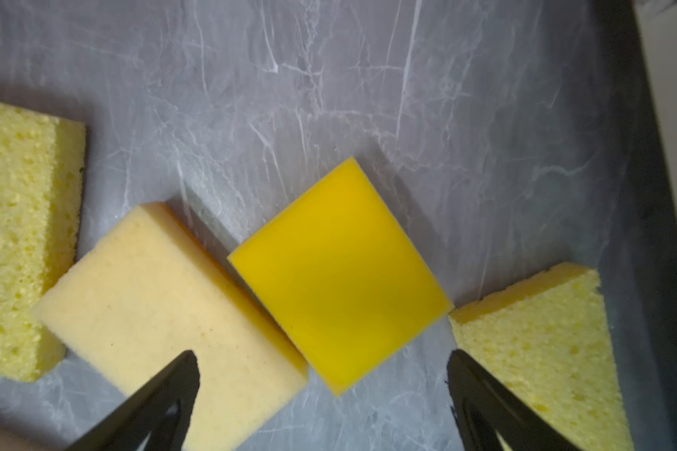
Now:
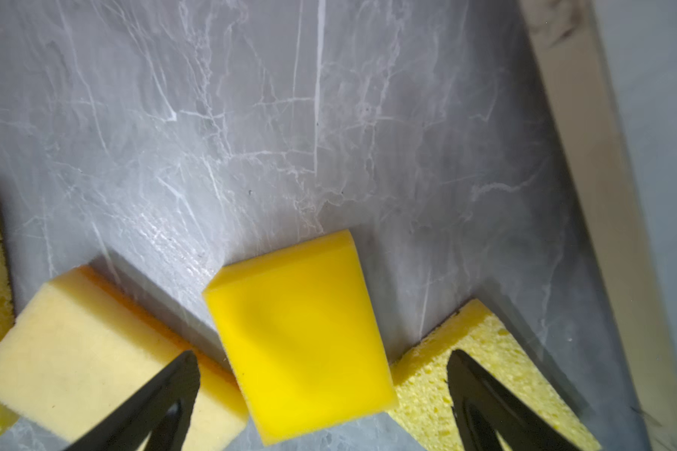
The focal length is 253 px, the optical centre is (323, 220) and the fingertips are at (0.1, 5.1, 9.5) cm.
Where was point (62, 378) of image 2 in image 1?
[129, 312]
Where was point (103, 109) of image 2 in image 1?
[211, 53]
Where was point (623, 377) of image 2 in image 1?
[659, 371]
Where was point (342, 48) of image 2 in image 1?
[433, 28]
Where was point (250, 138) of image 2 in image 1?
[342, 97]
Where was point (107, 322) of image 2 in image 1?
[188, 255]
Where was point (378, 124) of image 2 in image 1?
[457, 99]
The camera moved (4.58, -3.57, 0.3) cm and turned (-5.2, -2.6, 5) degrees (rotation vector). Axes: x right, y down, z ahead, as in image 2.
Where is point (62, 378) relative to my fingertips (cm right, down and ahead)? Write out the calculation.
Match in image 1: (129, 312)
Lens distortion: small
Corrected for the turn = (129, 312) rotated by (5.2, 2.6, -5) degrees = (159, 299)
Parallax in x = 159 - 62 = 97 px
Pixels from centre = 159 - 323 = -164 px
Depth = (focal length * move right - pixels from centre * move ahead) / parallax = (253 * 4.58 - (-164) * 0.3) / 97 = (1158.74 - (-49.2)) / 97 = 1207.94 / 97 = 12.5 cm
Right of the camera ≈ -12.9 cm
Down from the camera ≈ 7.3 cm
From the fingertips = (right, down, depth) - fingertips = (-12.9, 7.3, 12.5) - (0.1, 5.1, 9.5) = (-13.0, 2.2, 3.0) cm
Between the fingers? no
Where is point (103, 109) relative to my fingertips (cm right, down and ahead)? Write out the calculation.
Match in image 1: (211, 53)
Lens distortion: small
Corrected for the turn = (211, 53) rotated by (5.2, 2.6, -5) degrees = (202, 33)
Parallax in x = 202 - 103 = 99 px
Pixels from centre = 202 - 323 = -121 px
Depth = (focal length * move right - pixels from centre * move ahead) / parallax = (253 * 4.58 - (-121) * 0.3) / 99 = (1158.74 - (-36.3)) / 99 = 1195.04 / 99 = 12.1 cm
Right of the camera ≈ -10.5 cm
Down from the camera ≈ -5.0 cm
From the fingertips = (right, down, depth) - fingertips = (-10.5, -5.0, 12.1) - (0.1, 5.1, 9.5) = (-10.6, -10.1, 2.6) cm
Between the fingers? no
